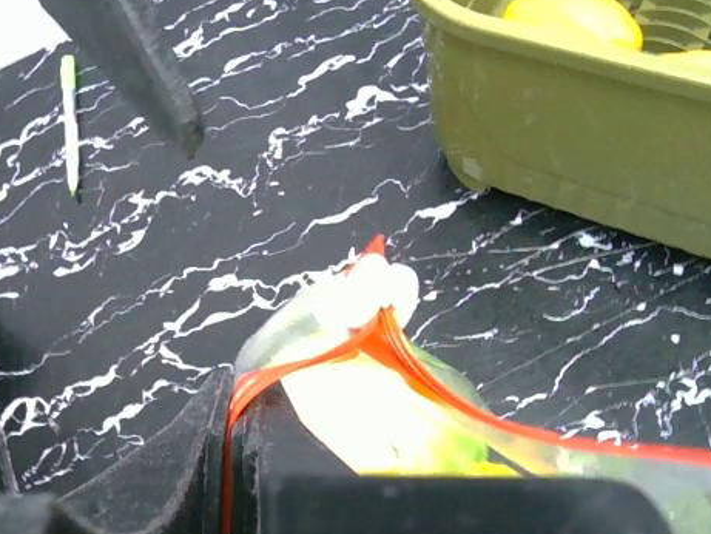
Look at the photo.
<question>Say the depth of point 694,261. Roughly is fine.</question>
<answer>roughly 450 mm</answer>
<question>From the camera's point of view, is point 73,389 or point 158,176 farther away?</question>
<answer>point 158,176</answer>
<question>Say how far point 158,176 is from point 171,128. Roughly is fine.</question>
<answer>roughly 408 mm</answer>
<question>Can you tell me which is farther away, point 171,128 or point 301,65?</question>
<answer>point 301,65</answer>
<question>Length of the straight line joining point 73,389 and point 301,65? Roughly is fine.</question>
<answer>roughly 329 mm</answer>
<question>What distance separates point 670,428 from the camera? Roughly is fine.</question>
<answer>roughly 396 mm</answer>
